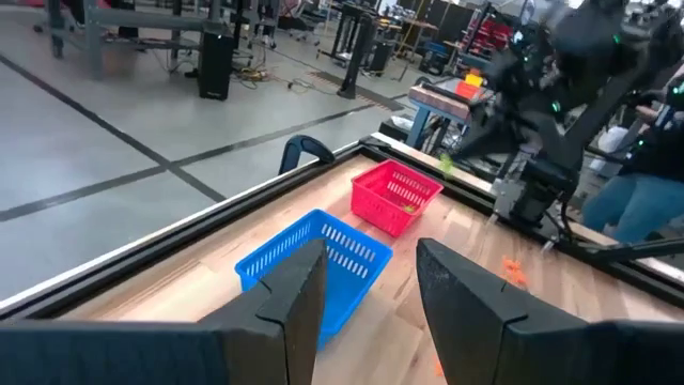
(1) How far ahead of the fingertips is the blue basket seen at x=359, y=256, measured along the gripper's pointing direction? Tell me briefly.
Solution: About 27.9 centimetres along the axis.
